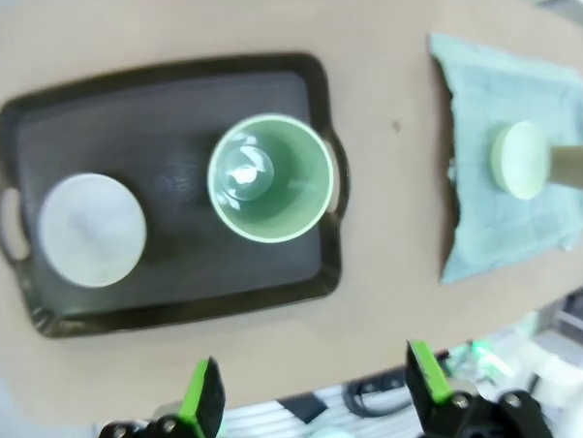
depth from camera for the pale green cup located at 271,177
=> Somewhere near 0.379m.
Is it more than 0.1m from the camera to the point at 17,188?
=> yes
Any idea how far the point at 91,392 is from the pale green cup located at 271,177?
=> It's about 0.372m.
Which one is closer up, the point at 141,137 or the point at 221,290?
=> The point at 141,137 is the nearer one.
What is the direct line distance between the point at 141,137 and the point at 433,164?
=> Just about 0.409m.
